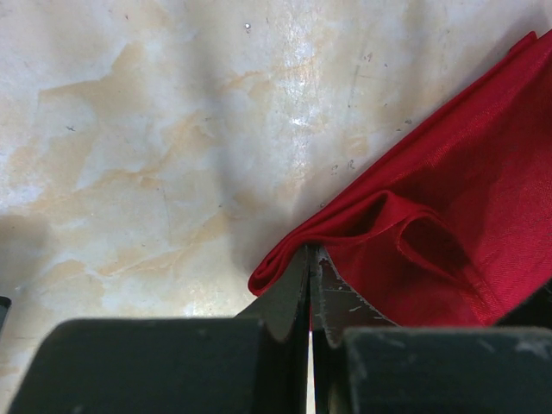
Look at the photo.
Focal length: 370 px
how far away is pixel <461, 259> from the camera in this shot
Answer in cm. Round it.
18

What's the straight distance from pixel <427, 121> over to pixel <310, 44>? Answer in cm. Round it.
6

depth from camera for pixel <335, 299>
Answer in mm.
89

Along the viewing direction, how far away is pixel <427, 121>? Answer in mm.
143

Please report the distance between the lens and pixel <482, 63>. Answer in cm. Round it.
14

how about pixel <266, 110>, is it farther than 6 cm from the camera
Yes.

